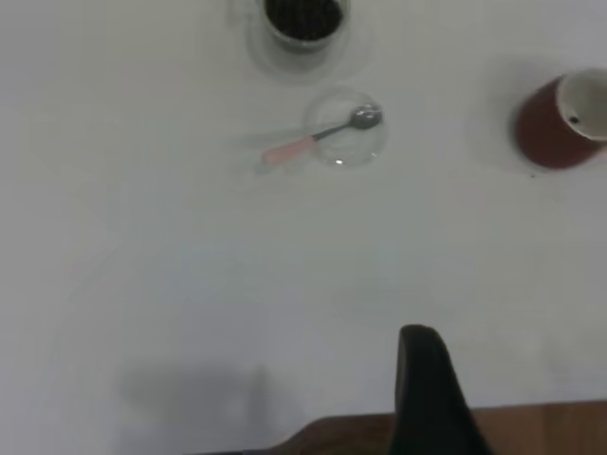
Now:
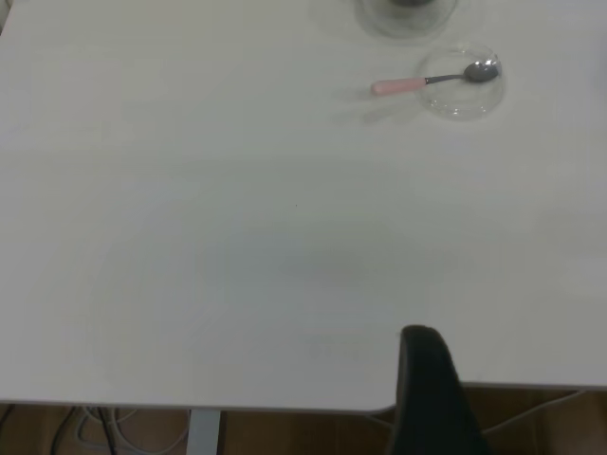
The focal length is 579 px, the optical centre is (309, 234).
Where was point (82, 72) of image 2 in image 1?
out of view
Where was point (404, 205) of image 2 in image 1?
[295, 258]
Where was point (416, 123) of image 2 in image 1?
[307, 173]
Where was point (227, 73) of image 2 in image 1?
[119, 117]
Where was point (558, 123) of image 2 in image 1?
[430, 172]
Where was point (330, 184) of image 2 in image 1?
[228, 239]
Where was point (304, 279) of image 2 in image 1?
[207, 335]
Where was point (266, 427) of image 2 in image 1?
hidden
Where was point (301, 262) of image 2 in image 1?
[203, 318]
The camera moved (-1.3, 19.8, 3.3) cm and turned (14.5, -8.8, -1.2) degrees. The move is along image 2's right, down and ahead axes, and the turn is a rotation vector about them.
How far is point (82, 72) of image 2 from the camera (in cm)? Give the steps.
Match in image 1: out of view, so can't triangulate
Depth ≈ 59.7 cm
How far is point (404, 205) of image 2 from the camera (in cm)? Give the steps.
Match in image 1: (295, 258)
Lens distortion: small
Without the rotation = (295, 258) rotated by (-14.5, 8.8, 1.2) degrees = (384, 411)
Shift in y = 411 - 205 = 206 px
Pixels from centre = 411 - 234 = 177 px
Depth = (focal length · move down - pixels from centre · move ahead) / shift = (579 · 19.8 - 177 · 3.3) / 206 = (11464.2 - 584.1) / 206 = 10880.1 / 206 = 52.8 cm
